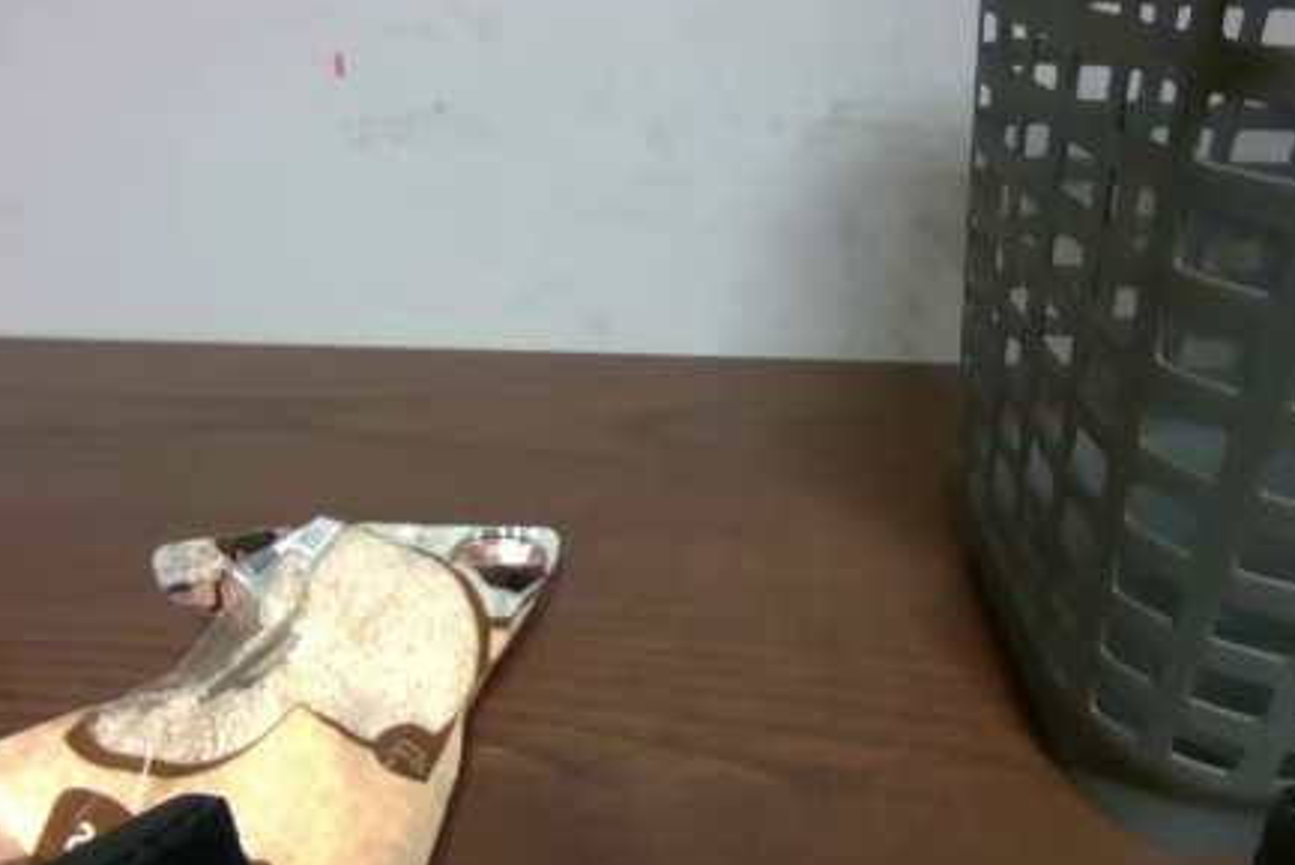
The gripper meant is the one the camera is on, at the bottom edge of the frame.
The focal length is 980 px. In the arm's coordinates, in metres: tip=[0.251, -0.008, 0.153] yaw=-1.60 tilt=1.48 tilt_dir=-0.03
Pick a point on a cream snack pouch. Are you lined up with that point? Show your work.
Cream snack pouch: at (297, 722)
Where the gripper would land, going straight down: below the picture
Error right in the picture ≈ -0.124 m
Error up in the picture ≈ 0.164 m
Picture right, in the arm's axes = (cos(yaw), sin(yaw)) = (cos(-1.60), sin(-1.60)) = (-0.029, -1.000)
Picture up, in the arm's axes = (-sin(yaw), cos(yaw)) = (1.000, -0.029)
Move = error right × picture right + error up × picture up = -0.124 × (-0.029, -1.000) + 0.164 × (1.000, -0.029) = (0.168, 0.119) m
New position = tip + move = (0.251, -0.008) + (0.168, 0.119) = (0.419, 0.111) m
Distance to move = √(0.168² + 0.119²) = 0.206 m
Lined up (within 0.02 m)? 0.206 ≥ 0.02, so no
